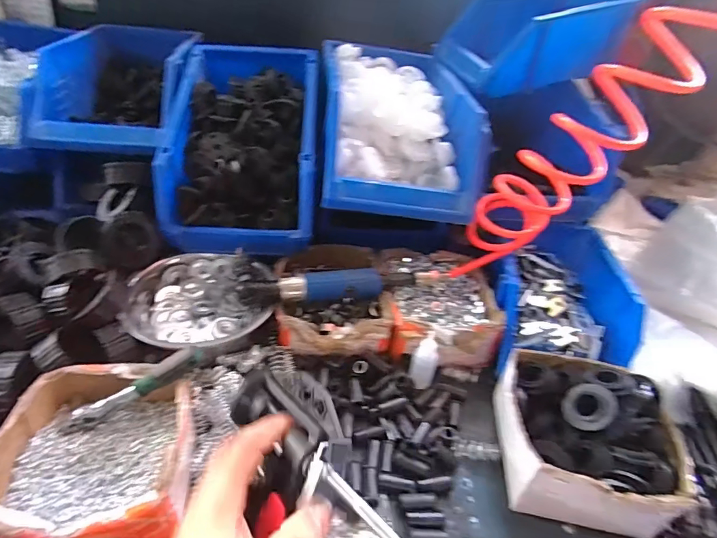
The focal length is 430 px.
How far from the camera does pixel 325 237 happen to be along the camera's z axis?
0.676 meters

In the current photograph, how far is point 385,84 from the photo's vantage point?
25.71 inches

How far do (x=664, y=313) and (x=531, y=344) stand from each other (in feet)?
0.548

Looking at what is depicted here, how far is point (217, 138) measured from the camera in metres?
0.571

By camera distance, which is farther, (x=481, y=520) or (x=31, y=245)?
(x=31, y=245)

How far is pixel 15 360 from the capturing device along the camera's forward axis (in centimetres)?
38.8

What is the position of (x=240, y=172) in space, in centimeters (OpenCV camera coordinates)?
(-16.4, -13.3, 57.9)

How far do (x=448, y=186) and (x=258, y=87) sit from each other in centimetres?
31.7

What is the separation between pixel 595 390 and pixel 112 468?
0.468 metres

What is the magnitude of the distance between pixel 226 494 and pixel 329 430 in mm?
70

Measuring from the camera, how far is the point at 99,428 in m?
0.401

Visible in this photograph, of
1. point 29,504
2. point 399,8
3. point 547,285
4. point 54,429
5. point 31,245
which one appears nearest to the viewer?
point 29,504

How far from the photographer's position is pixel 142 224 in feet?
1.713

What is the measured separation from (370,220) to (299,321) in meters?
0.247

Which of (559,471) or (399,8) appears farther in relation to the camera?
(399,8)

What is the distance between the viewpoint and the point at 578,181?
522 millimetres

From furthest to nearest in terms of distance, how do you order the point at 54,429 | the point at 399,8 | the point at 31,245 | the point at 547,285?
the point at 399,8 > the point at 547,285 > the point at 31,245 > the point at 54,429

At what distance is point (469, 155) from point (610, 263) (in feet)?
0.748

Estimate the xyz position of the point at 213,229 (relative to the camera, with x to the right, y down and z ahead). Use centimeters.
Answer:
(-19.0, -5.1, 54.2)

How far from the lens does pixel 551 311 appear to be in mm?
599

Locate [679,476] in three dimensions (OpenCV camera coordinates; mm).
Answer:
(273, 178, 403)

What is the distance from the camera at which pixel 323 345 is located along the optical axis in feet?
1.631

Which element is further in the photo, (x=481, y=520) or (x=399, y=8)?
(x=399, y=8)
